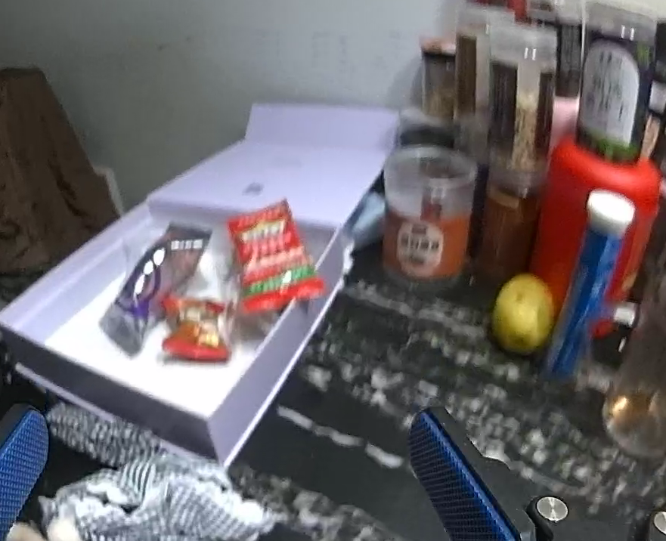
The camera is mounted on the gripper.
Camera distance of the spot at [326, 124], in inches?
approximately 24.1in
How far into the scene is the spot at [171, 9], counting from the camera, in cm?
approximately 64.7cm
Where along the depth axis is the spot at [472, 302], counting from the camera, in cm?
approximately 41.8cm
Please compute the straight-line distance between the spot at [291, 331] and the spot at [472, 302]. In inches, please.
approximately 7.1in
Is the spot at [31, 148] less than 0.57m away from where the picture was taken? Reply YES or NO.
NO
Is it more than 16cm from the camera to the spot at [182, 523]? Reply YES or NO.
YES
